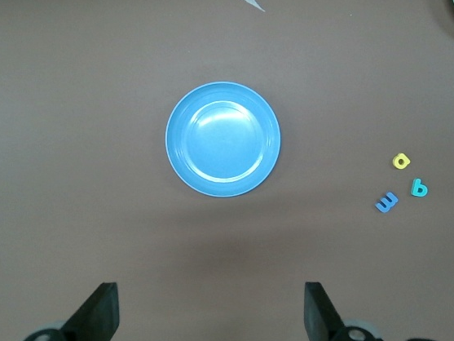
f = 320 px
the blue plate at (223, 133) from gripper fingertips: 16 inches
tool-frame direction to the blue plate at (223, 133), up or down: up
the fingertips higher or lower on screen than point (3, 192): lower
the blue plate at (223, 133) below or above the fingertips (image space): above
